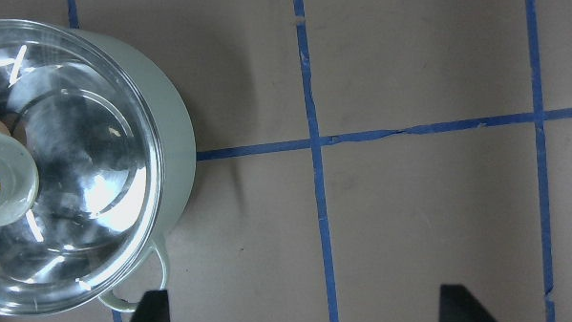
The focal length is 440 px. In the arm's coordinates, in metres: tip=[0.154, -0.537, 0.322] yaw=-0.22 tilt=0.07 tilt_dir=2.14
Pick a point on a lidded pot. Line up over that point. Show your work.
Lidded pot: at (175, 146)
Spot straight below the gripper: (295, 177)
Offset right in the image ~ -0.108 m
Offset up in the image ~ 0.039 m
Image right, in the arm's axes = (cos(yaw), sin(yaw)) = (cos(-0.22), sin(-0.22)) = (0.976, -0.218)
Image up, in the arm's axes = (-sin(yaw), cos(yaw)) = (0.218, 0.976)
Move = offset right * image right + offset up * image up = -0.108 * (0.976, -0.218) + 0.039 * (0.218, 0.976) = (-0.097, 0.062) m
Target = tip + move = (0.154, -0.537) + (-0.097, 0.062) = (0.057, -0.475) m
Length of the move = sqrt((-0.097)**2 + 0.062**2) = 0.115 m
Lined up before the move (within 0.02 m)? 0.115 >= 0.02, so no
